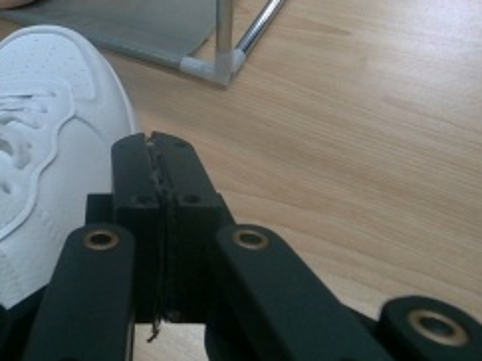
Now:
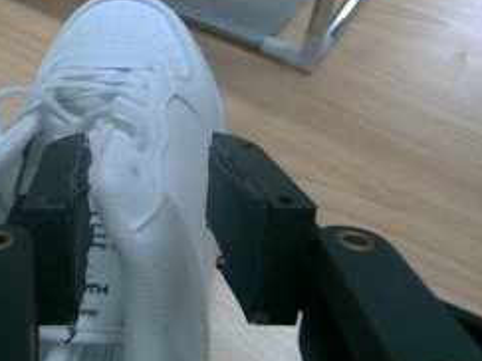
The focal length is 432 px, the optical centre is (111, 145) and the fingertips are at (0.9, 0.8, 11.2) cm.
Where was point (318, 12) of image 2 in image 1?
[220, 29]
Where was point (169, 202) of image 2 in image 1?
[41, 214]
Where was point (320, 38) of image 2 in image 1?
[229, 54]
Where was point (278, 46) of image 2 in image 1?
[195, 65]
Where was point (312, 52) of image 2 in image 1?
[224, 67]
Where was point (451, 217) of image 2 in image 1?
[355, 210]
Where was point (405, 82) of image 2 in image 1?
[312, 89]
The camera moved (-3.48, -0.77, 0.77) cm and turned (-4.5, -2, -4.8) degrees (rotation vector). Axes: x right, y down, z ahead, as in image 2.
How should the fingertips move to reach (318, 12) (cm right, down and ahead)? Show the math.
Match in image 1: (220, 29)
Lens distortion: small
Without the rotation = (220, 29) rotated by (4.5, 2, 4.8) degrees = (250, 1)
Disparity in x = 250 - 318 = -68 px
Pixels from centre = 250 - 111 = 139 px
Depth = (focal length · move right - pixels from centre · move ahead) / disparity = (432 · (-3.48) - 139 · 0.77) / (-68) = (-1503.36 - 107.03) / (-68) = -1610.39 / (-68) = 23.7 cm
Right of the camera = (x - centre x) · depth / focal length = (318 - 111) · 23.7 / 432 = 11.4 cm
Down from the camera = (y - centre y) · depth / focal length = (12 - 145) · 23.7 / 432 = -7.3 cm
From the fingertips = (right, down, depth) - fingertips = (11.4, -7.3, 23.7) - (0.9, 0.8, 11.2) = (10.5, -8.1, 12.5) cm
Between the fingers? no
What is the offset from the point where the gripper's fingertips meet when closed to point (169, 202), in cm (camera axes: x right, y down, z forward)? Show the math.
Match in image 1: (41, 214)
Lens distortion: small
Without the rotation = (41, 214) rotated by (4.5, 2, 4.8) degrees = (53, 174)
Disparity in x = 53 - 169 = -116 px
Pixels from centre = 53 - 111 = -58 px
Depth = (focal length · move right - pixels from centre · move ahead) / disparity = (432 · (-3.48) - (-58) · 0.77) / (-116) = (-1503.36 - (-44.66)) / (-116) = -1458.7 / (-116) = 12.6 cm
Right of the camera = (x - centre x) · depth / focal length = (169 - 111) · 12.6 / 432 = 1.7 cm
Down from the camera = (y - centre y) · depth / focal length = (202 - 145) · 12.6 / 432 = 1.7 cm
From the fingertips = (right, down, depth) - fingertips = (1.7, 1.7, 12.6) - (0.9, 0.8, 11.2) = (0.8, 0.9, 1.4) cm
Between the fingers? maybe
